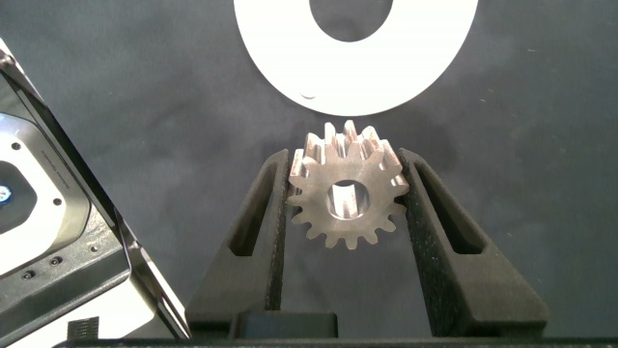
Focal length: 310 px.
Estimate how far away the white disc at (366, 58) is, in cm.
18.7
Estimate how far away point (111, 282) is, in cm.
32.6
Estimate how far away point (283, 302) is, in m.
0.261
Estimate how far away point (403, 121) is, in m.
0.203
